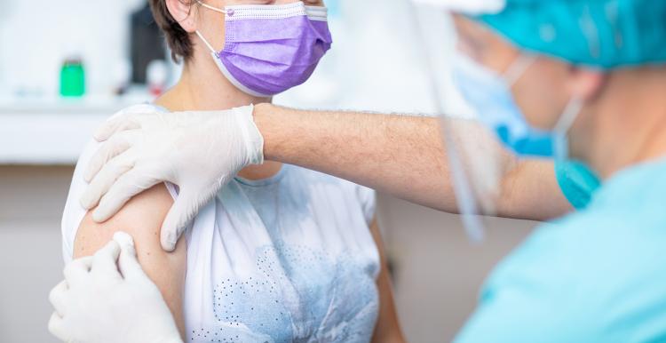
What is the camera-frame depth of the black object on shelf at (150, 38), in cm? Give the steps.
Edge pixels: (144, 4), (145, 83)
True span parallel to the image plane ≈ 27.8 cm
Span in the image = √((145 − 144)² + (83 − 4)²) = 79 px
Focal length ≈ 850 px
Distance = focal length × true span ÷ span in the image = 850 × 27.8 ÷ 79 = 299.1 cm
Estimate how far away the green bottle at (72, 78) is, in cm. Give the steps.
Edge pixels: (72, 58), (72, 97)
True span parallel to the image plane ≈ 12.5 cm
Span in the image = 97 − 58 = 39 px
Distance = focal length × true span ÷ span in the image = 850 × 12.5 ÷ 39 = 272.4 cm
